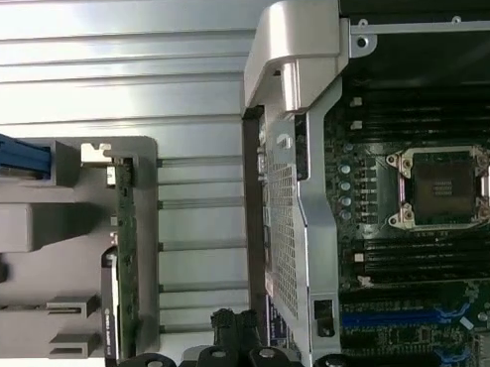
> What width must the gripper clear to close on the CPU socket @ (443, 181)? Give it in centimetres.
8 centimetres
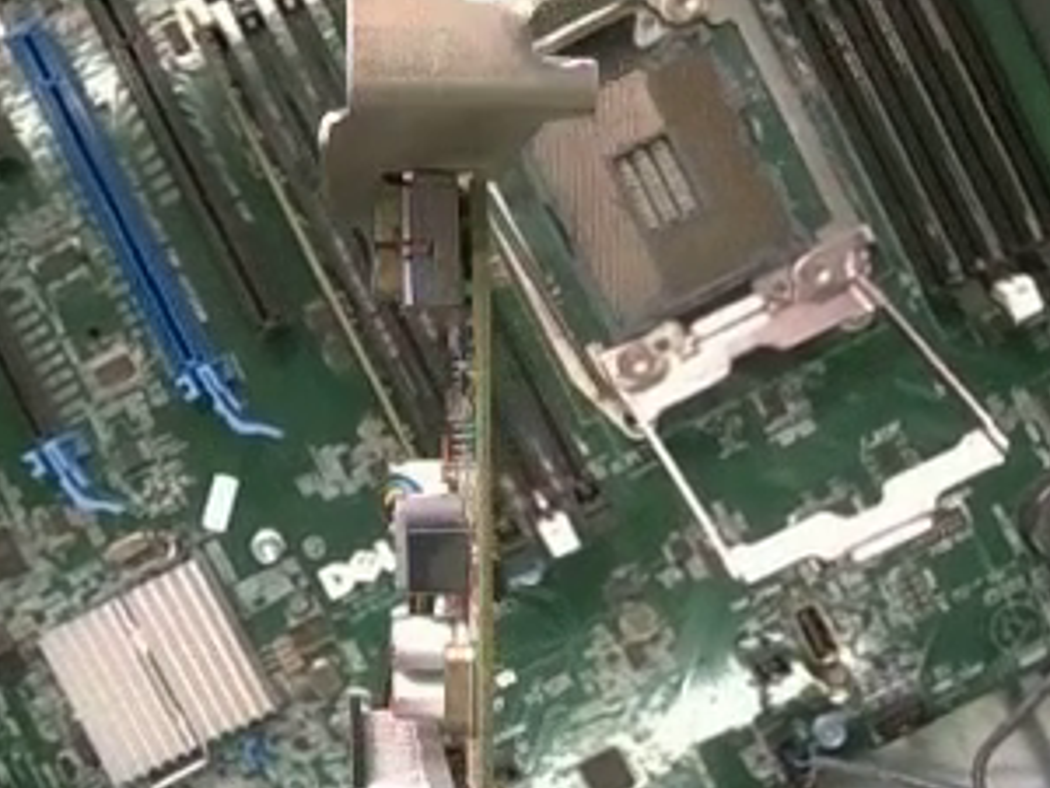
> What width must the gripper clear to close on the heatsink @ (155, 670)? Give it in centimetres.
5 centimetres
